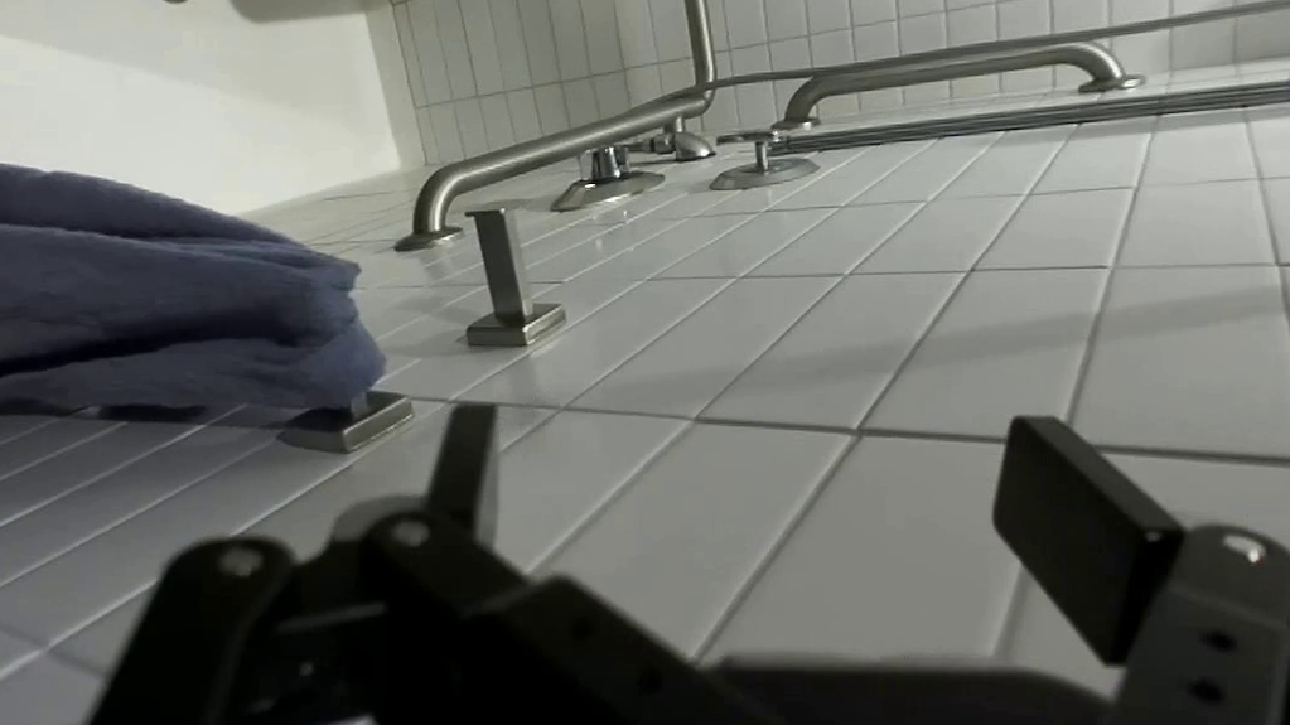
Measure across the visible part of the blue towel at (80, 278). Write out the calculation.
Real size ≈ 15.5 cm
Edge pixels: (79, 413), (81, 176)
Apparent size = √((81 - 79)² + (413 - 176)²) = 237 px
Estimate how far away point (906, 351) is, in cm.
43.5
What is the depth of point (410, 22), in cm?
191.3
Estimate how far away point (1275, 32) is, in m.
1.140
